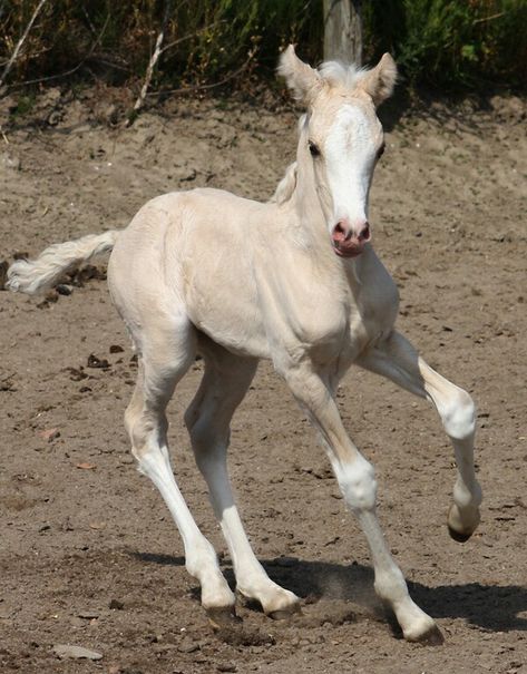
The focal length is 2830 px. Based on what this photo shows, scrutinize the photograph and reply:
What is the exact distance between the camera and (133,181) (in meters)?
22.3

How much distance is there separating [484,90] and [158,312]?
45.4ft

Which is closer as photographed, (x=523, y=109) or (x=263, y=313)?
(x=263, y=313)

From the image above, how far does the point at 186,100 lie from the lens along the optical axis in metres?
23.9

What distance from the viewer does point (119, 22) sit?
24.1m

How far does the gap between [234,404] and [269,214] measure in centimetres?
160

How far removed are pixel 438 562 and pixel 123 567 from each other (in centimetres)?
144

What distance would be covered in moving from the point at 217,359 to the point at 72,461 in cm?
288

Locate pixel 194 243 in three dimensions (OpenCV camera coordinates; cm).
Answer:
(-29, -39, 1194)

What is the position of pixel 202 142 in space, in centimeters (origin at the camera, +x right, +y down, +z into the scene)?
(-50, -160, 2328)

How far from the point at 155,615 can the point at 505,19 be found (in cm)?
1414

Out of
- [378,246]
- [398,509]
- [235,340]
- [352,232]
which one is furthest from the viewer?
[378,246]

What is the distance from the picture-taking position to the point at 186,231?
39.8 ft

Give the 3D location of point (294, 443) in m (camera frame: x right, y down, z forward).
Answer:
(0.17, 0.59, 15.70)

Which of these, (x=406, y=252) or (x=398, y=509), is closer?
(x=398, y=509)

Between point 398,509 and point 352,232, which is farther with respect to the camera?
point 398,509

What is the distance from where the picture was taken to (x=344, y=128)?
9.88 metres

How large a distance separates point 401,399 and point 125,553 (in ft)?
14.1

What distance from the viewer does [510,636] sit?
10711 millimetres

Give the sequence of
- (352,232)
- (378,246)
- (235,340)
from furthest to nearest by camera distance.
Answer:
(378,246) > (235,340) > (352,232)

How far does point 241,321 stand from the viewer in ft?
37.2

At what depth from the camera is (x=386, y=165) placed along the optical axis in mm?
23562

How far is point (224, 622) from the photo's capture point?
1116 cm
